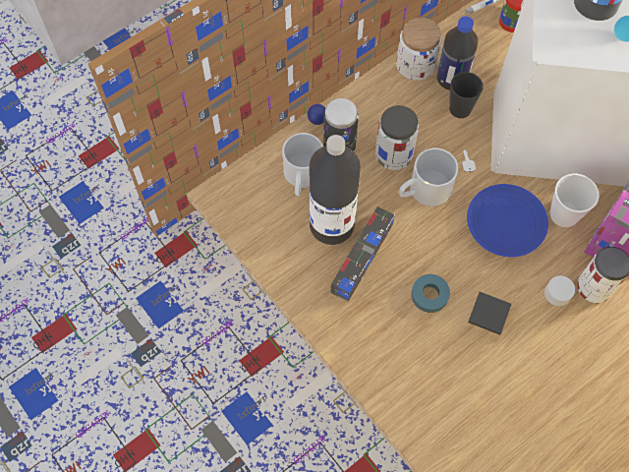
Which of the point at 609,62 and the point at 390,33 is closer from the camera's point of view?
the point at 609,62

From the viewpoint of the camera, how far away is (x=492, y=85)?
6.160 ft

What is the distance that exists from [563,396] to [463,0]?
1.414 metres

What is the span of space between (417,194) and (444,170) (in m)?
0.080

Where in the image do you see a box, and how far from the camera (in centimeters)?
(362, 254), 166.5 centimeters

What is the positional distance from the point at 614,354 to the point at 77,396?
52.66 inches

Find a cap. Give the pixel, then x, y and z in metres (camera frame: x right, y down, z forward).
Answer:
(559, 290), at (0.455, 0.101, 1.654)

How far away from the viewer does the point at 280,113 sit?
2399 millimetres

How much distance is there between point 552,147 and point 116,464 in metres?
1.302

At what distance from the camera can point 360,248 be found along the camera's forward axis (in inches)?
65.76

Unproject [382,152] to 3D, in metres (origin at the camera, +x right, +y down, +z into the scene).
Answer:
(0.134, -0.163, 1.746)

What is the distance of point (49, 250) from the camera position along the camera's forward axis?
2446 millimetres

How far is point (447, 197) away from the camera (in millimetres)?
1749

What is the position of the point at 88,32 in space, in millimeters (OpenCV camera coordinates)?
(-675, -607, 2666)

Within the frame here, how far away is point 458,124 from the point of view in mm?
1837

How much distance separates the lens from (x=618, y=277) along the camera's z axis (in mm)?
1565

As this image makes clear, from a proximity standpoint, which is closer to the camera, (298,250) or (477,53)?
(298,250)

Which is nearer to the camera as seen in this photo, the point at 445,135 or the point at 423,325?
the point at 423,325

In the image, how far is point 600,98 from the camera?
4.988 feet
